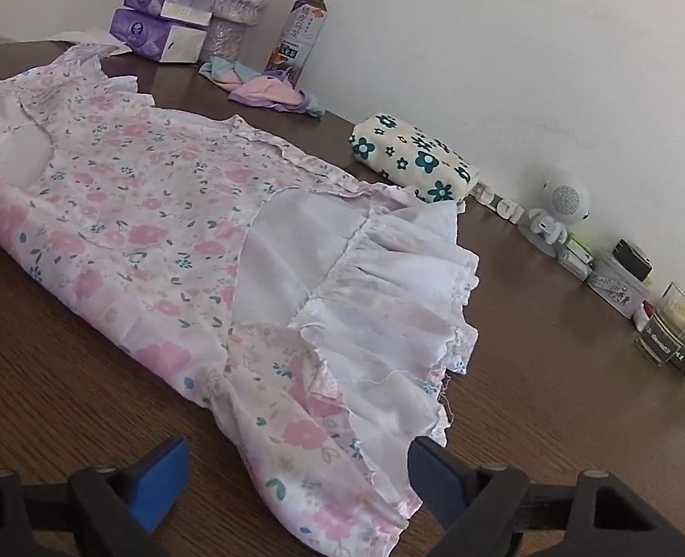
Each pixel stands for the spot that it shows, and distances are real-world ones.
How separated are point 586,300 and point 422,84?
0.45 m

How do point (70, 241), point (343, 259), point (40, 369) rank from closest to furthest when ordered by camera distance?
point (40, 369)
point (70, 241)
point (343, 259)

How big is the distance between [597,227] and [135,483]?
827 millimetres

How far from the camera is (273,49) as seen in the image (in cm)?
76.8

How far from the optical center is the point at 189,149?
14.80 inches

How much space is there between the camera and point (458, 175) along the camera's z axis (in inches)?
22.23

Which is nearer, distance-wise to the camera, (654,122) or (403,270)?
(403,270)

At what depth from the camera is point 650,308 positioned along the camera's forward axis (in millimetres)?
678

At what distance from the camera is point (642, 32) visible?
587 mm

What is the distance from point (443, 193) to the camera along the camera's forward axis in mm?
568

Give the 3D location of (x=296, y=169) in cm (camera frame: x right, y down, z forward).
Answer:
(-4.5, -11.1, 46.4)

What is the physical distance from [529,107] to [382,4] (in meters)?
0.31

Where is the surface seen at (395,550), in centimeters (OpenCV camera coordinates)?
(2.4, 11.2, 17.0)

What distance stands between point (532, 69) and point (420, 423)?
694 mm

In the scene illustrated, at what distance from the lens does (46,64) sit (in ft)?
1.57

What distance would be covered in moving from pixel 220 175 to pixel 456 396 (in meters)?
0.24

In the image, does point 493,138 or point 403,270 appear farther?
point 493,138

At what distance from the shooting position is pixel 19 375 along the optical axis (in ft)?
0.51

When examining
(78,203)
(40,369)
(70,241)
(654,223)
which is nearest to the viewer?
(40,369)

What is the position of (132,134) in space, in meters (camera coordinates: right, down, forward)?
(-0.184, -0.134, 0.375)

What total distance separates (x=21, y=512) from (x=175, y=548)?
0.09 m

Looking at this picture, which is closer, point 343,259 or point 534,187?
point 343,259

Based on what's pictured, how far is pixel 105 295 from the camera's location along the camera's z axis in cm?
18.8
